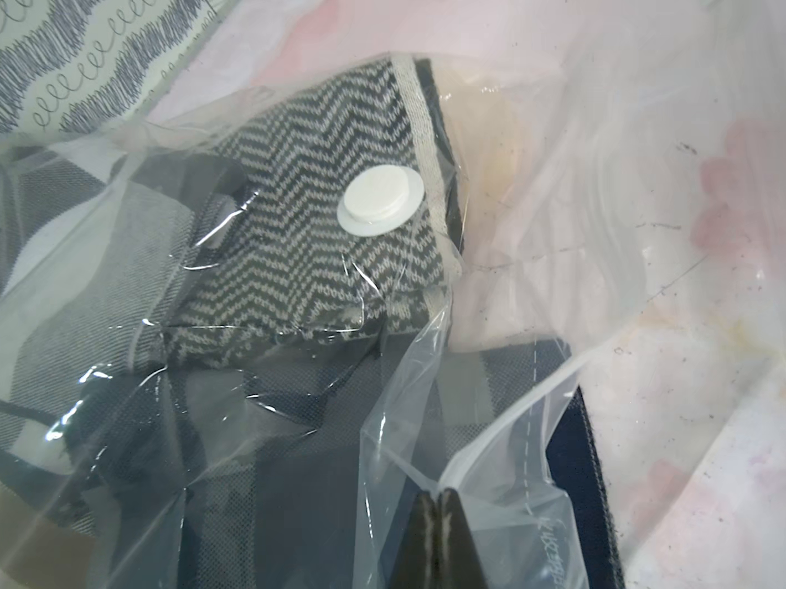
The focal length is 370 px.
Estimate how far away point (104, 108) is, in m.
0.362
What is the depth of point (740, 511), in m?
0.213
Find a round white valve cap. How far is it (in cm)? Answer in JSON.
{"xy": [386, 190], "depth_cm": 22.2}
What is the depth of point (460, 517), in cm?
8.3
